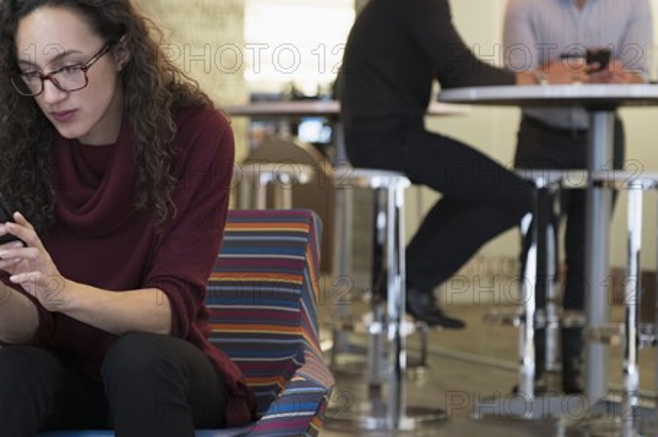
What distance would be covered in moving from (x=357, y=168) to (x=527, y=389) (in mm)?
846

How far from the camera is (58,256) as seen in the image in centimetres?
229

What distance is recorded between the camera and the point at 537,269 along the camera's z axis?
4891mm

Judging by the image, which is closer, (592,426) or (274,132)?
(592,426)

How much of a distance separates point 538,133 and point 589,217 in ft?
3.43

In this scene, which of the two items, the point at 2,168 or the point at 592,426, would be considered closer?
the point at 2,168

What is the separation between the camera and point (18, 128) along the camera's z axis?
234 centimetres

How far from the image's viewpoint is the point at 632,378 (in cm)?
409

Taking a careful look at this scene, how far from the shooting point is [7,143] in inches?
91.6

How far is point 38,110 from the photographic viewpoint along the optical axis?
2.37 meters

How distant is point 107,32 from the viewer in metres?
2.28

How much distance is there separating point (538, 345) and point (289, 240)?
8.80 feet

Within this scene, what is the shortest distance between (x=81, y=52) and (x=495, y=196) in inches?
94.1

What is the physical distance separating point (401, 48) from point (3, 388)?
2674 millimetres

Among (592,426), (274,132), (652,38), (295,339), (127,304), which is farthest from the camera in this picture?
(274,132)

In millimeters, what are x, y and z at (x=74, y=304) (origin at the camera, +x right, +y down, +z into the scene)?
(-357, 121, 2083)

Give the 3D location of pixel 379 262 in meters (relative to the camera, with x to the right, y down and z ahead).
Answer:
(0.17, 0.15, 5.13)

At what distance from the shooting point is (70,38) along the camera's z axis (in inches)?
87.6

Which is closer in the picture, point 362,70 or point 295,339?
point 295,339

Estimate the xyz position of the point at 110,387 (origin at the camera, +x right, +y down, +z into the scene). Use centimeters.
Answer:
(-30, 23, 207)

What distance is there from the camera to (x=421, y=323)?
4410mm

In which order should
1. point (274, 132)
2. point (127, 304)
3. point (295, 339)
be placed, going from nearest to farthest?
1. point (127, 304)
2. point (295, 339)
3. point (274, 132)

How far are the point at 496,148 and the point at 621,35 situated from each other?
88 cm
